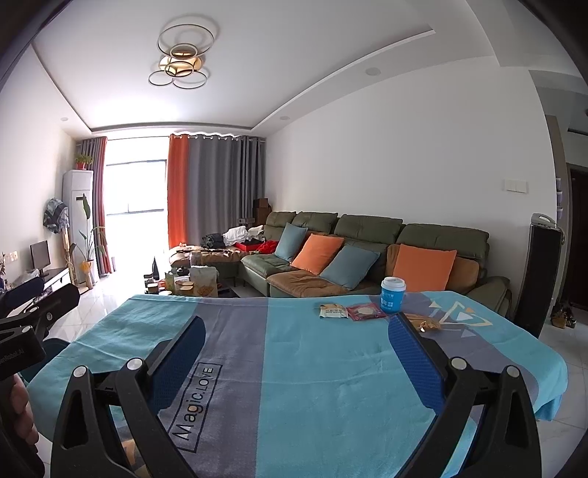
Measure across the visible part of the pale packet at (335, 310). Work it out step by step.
Actual size ≈ 6.2 cm
Opposite edges: (319, 310), (347, 311)
Size in the image = sqrt((347 - 319)^2 + (311 - 310)^2) = 28 px
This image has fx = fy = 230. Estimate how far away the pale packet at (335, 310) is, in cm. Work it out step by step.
Distance = focal length * actual size / size in the image = 230 * 6.2 / 28 = 50.9 cm
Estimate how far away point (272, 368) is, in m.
0.301
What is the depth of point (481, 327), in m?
0.349
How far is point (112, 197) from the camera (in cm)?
284.1
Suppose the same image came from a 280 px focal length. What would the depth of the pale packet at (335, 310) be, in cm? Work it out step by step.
Distance = focal length * actual size / size in the image = 280 * 6.2 / 28 = 62.0 cm
